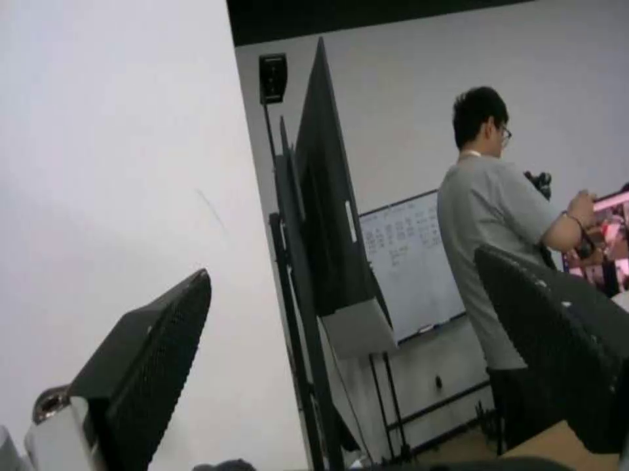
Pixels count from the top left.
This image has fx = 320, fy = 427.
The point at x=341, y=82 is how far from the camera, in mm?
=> 3276
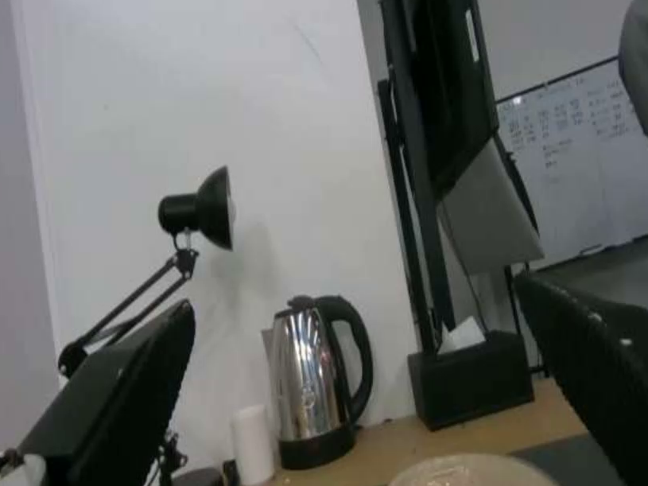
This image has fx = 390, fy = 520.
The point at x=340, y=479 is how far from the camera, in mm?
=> 607
